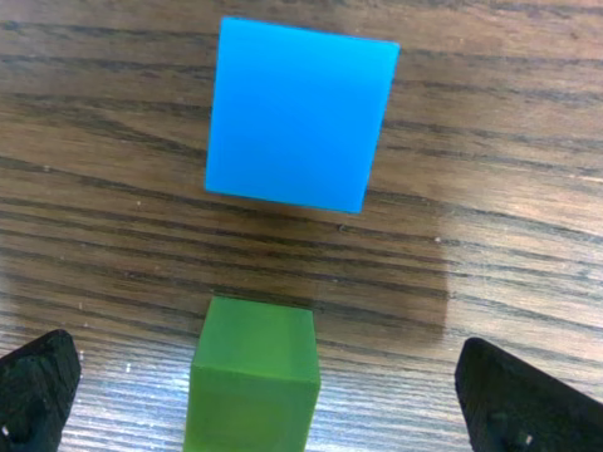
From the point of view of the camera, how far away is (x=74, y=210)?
92 mm

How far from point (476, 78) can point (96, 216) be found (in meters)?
0.089

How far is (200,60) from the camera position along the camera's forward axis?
83 mm

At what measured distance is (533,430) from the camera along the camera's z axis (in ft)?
0.243

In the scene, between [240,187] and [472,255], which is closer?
[240,187]

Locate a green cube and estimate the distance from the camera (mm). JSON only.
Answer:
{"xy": [255, 369], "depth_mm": 79}

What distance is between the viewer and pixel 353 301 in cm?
10.4

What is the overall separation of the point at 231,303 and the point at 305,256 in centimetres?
2.1

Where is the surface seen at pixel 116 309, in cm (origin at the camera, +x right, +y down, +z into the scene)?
(-4.8, 2.1, 10.1)

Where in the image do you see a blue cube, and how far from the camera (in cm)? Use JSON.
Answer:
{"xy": [302, 113], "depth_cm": 6.5}

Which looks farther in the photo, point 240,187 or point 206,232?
point 206,232

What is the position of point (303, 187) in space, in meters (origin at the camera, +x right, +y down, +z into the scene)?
(0.000, -0.006, 0.068)

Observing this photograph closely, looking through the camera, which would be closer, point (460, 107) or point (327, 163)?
point (327, 163)

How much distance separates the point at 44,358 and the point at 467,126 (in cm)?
10.3

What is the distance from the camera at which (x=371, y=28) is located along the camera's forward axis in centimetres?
8.5

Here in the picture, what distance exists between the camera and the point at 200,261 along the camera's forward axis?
0.322ft

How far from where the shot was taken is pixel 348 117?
65 mm

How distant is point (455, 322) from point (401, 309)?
0.014 metres

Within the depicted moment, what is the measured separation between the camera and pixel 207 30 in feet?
0.267
